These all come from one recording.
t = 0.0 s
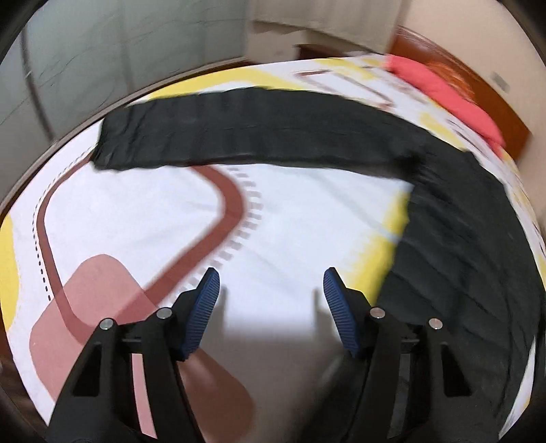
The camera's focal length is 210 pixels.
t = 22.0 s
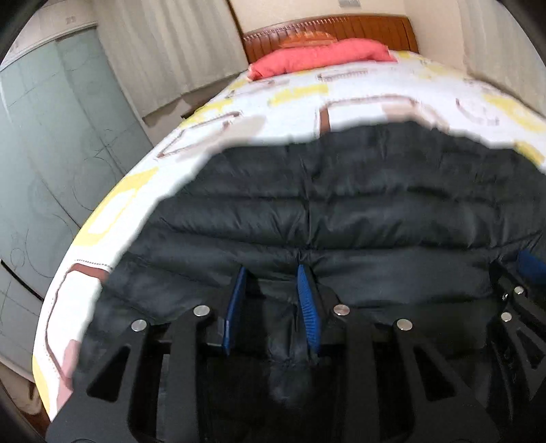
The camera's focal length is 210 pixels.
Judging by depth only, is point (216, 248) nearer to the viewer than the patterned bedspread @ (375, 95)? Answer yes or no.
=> Yes
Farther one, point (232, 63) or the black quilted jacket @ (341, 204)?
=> Point (232, 63)
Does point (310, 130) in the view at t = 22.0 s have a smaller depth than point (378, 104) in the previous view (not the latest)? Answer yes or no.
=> Yes
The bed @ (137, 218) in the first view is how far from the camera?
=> Roughly 15.4 centimetres
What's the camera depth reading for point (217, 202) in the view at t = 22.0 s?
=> Roughly 14.4 centimetres
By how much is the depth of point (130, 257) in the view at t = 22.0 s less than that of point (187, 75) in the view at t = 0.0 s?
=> 126.7 centimetres
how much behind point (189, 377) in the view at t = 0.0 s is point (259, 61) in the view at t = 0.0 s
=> Roughly 154.4 centimetres
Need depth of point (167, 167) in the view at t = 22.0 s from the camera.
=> Roughly 39.4 centimetres
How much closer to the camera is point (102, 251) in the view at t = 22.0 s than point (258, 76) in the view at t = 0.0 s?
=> 10.8 centimetres
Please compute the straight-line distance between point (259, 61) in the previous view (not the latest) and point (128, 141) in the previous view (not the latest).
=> Roughly 208.5 centimetres
